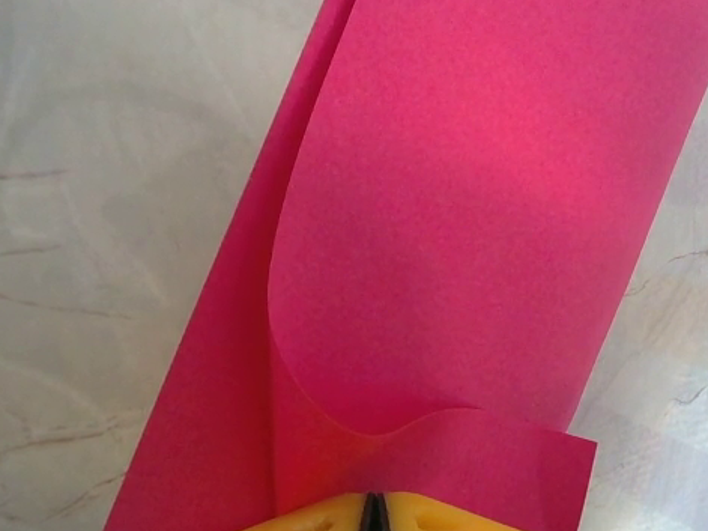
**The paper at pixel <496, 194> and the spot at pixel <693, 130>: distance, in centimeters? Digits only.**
7.1

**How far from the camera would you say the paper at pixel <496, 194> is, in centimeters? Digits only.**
9.5

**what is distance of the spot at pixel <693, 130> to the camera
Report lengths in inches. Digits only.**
5.3

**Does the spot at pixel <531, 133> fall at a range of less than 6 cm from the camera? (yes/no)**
no

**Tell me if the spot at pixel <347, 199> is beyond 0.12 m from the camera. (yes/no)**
no

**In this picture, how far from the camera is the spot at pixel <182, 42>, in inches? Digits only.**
2.3

